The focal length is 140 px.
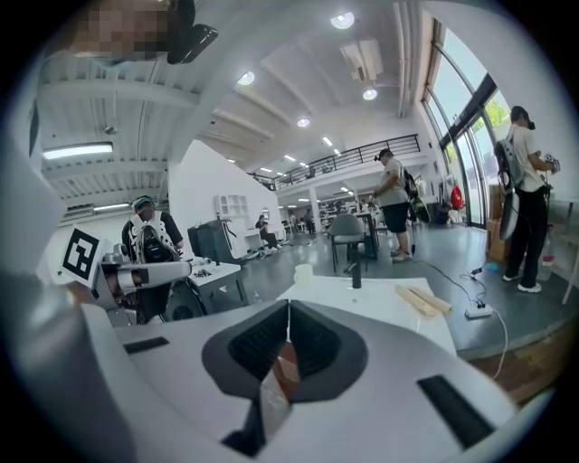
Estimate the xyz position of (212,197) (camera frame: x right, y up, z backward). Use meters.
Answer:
(-2.207, 0.985, -3.377)

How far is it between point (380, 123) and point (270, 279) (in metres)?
7.464

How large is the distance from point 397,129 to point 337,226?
643.0 centimetres

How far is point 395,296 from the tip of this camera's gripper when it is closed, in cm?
52.4

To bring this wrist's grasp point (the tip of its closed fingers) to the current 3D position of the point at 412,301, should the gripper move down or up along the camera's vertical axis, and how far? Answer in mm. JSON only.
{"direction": "down", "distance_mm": 177}

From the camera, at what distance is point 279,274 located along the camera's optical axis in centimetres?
214.9

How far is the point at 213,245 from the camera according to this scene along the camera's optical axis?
229.4 centimetres

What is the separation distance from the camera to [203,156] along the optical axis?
125.93 inches

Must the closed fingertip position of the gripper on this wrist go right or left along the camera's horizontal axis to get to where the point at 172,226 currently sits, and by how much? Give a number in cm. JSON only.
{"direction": "left", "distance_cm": 89.3}

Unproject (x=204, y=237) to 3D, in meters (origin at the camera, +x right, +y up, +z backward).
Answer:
(-1.640, -0.079, -2.303)

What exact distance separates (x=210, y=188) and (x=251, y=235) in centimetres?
182.3

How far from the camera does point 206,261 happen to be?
1.428 metres

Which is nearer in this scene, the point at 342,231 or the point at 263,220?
the point at 342,231

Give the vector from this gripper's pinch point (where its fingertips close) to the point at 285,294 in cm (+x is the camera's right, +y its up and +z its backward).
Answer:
(-2.4, -23.2, -49.5)

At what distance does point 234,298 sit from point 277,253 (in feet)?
7.829

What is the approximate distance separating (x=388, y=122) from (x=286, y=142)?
5379mm

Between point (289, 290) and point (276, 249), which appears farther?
point (276, 249)

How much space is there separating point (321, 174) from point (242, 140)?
16.828 ft

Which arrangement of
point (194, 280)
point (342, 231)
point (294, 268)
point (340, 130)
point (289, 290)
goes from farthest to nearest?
1. point (340, 130)
2. point (294, 268)
3. point (342, 231)
4. point (194, 280)
5. point (289, 290)

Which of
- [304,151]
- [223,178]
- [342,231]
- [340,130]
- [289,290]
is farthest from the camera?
[304,151]

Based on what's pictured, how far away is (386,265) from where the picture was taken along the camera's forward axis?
1640 mm

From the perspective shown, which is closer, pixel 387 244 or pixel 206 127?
pixel 387 244

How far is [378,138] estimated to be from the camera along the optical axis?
4702 mm

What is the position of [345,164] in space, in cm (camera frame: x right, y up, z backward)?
(240.0, 313.7, -555.3)

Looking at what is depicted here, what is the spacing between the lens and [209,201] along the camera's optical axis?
10.807ft

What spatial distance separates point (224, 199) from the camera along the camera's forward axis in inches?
144.48

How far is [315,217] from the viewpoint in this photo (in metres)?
6.827
